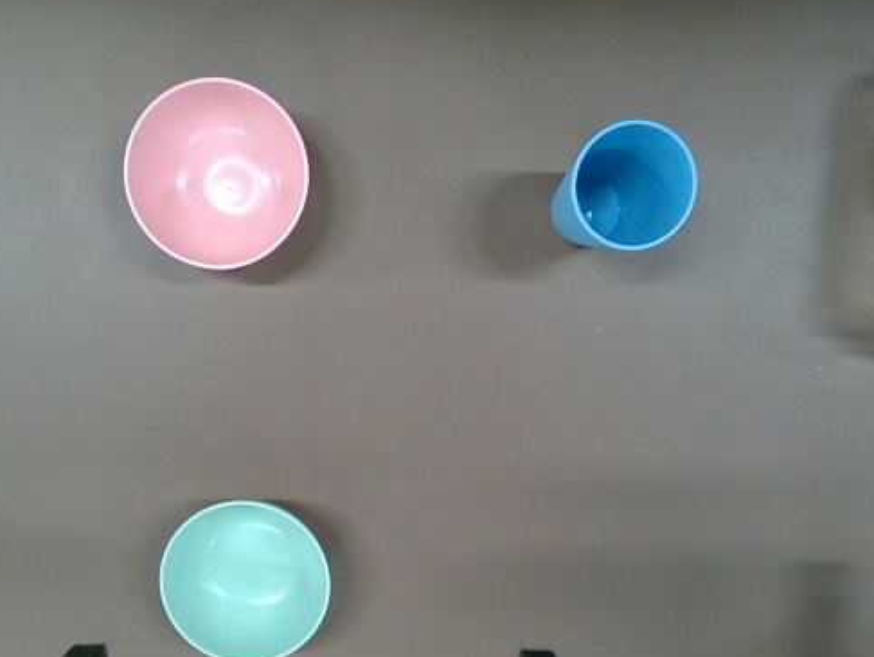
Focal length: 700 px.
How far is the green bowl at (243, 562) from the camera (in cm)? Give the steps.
Real size ≈ 13.5 cm
Opposite edges: (160, 582), (329, 582)
Apparent size = 329 - 160 = 169 px
Depth = focal length · real size / apparent size = 700 · 13.5 / 169 = 55.9 cm
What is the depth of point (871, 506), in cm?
58.7
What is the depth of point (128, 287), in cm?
57.1
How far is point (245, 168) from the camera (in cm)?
54.9
